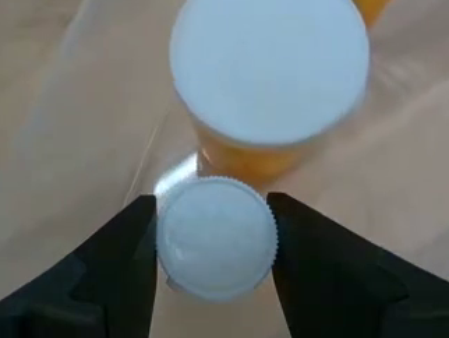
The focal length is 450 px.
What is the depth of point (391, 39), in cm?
17.3
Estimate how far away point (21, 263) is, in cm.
16.2
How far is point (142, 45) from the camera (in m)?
0.180
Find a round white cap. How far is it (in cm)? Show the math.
Location: (215, 236)
Edge pixels: (216, 178), (216, 300)
Apparent size = 300 - 178 = 122 px
Actual size ≈ 2.5 cm
Distance = focal length × actual size / apparent size = 450 × 2.5 / 122 = 9.2 cm
